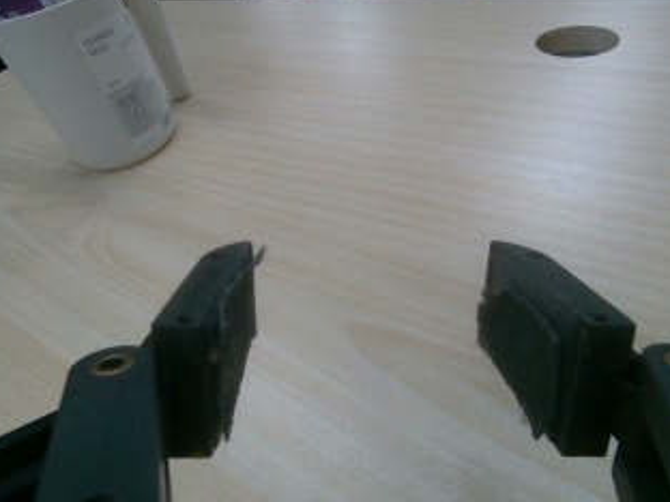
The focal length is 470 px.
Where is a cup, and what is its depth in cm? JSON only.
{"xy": [71, 46], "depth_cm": 24.4}
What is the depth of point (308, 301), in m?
0.193
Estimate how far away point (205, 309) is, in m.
0.073
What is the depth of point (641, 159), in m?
0.216
